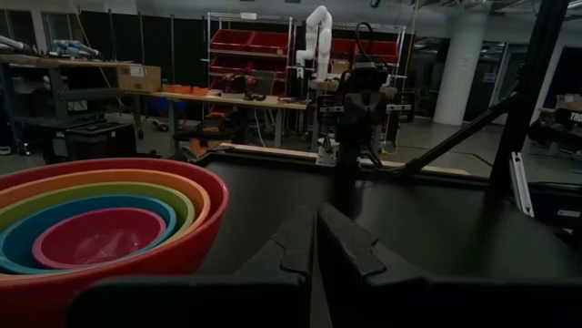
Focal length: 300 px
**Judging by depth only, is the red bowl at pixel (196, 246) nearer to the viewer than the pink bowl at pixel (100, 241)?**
yes

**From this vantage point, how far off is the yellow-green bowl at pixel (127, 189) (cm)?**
38.5 centimetres

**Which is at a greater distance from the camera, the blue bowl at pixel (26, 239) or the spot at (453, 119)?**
the spot at (453, 119)

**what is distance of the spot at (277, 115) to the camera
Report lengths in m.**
3.095 metres

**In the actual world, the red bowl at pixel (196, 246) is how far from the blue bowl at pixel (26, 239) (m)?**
0.181 metres

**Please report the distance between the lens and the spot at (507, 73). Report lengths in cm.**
470.0 centimetres

